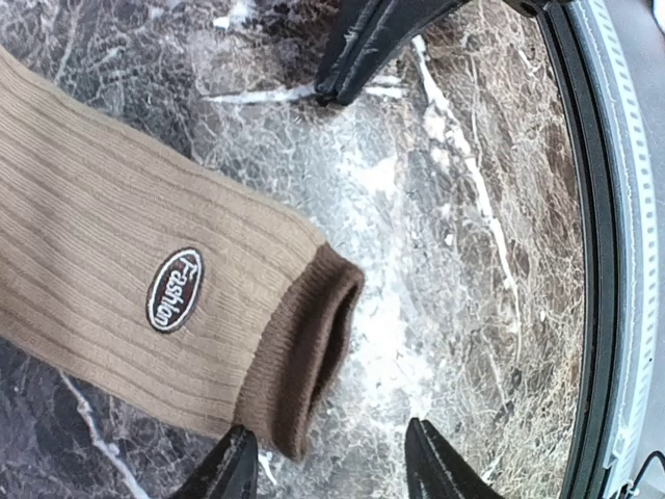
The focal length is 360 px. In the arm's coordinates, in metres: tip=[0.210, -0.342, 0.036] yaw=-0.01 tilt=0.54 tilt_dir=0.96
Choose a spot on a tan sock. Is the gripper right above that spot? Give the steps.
Tan sock: at (162, 283)
Where the gripper would land: (311, 411)
Gap right in the image ≈ -0.045 m
Gap up in the image ≈ 0.046 m
Image right, in the arm's axes = (cos(yaw), sin(yaw)) = (cos(-0.01), sin(-0.01)) = (1.000, -0.010)
Image up, in the arm's axes = (-sin(yaw), cos(yaw)) = (0.010, 1.000)
Move = gap right × image right + gap up × image up = -0.045 × (1.000, -0.010) + 0.046 × (0.010, 1.000) = (-0.045, 0.046) m
Target = tip + move = (0.210, -0.342) + (-0.045, 0.046) = (0.165, -0.296) m
Length of the move = √((-0.045)² + 0.046²) = 0.064 m
Lined up (within 0.02 m)? 0.064 ≥ 0.02, so no
